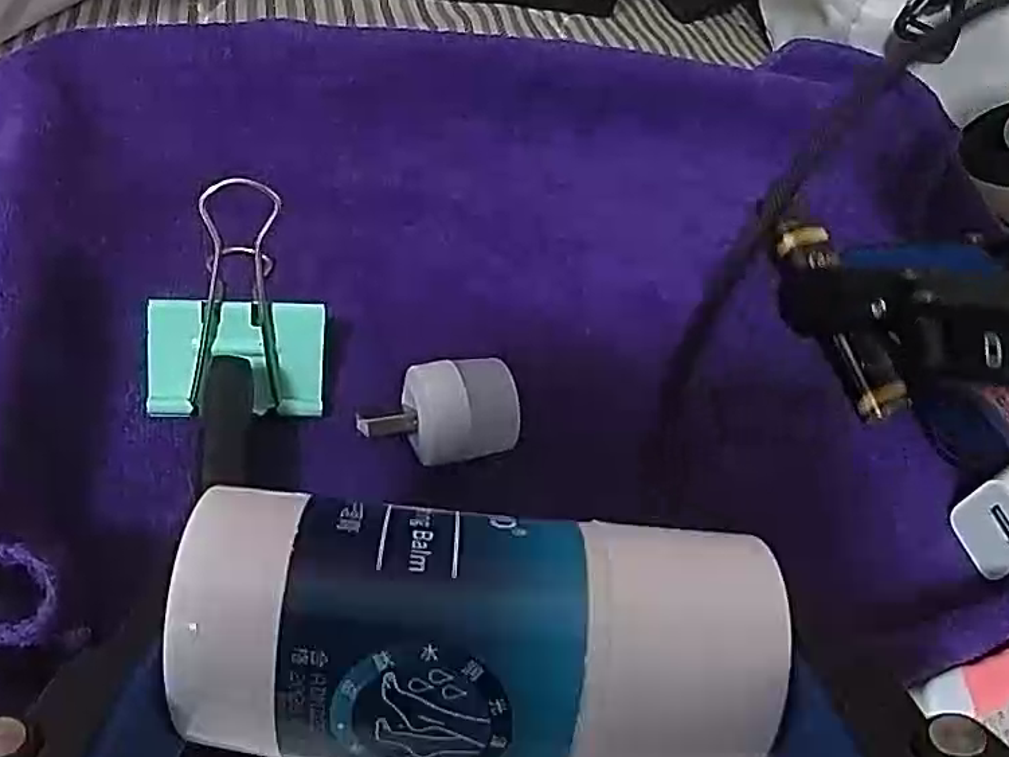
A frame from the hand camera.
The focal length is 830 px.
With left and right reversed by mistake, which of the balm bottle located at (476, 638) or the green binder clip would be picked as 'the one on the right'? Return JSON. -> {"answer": "the green binder clip"}
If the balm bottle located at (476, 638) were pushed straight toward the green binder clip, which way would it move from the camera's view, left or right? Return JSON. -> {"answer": "left"}
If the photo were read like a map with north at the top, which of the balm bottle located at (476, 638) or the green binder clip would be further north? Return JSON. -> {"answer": "the green binder clip"}
